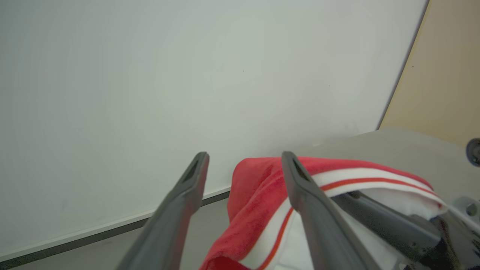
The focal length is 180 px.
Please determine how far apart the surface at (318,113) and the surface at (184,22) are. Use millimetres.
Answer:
777 millimetres
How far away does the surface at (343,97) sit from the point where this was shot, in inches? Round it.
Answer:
41 inches
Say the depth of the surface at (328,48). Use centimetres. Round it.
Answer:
84 centimetres
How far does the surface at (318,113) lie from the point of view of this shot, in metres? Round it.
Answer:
0.99 metres
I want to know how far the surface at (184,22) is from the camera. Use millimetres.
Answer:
513 millimetres
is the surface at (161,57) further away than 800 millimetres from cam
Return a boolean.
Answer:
false
